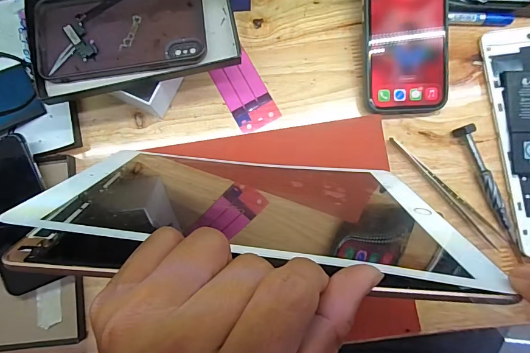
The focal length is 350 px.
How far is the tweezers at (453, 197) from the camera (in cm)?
31.3
